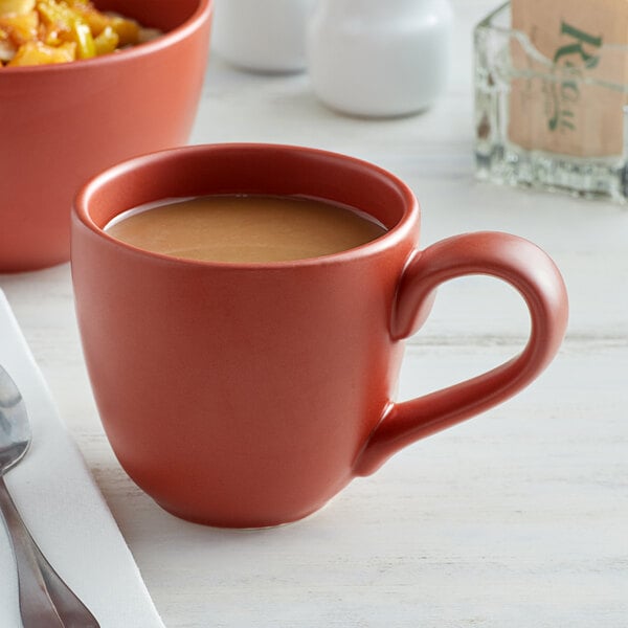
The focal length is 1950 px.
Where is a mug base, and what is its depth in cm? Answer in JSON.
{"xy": [240, 522], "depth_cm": 51.9}
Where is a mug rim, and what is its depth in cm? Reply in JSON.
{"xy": [204, 149], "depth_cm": 54.3}
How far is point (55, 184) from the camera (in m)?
0.645
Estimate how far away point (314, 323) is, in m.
0.480
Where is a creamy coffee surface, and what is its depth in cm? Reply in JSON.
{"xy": [246, 228], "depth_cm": 52.2}
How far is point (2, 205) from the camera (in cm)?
64.5
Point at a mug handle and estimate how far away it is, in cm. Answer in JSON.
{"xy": [486, 384], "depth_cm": 50.0}
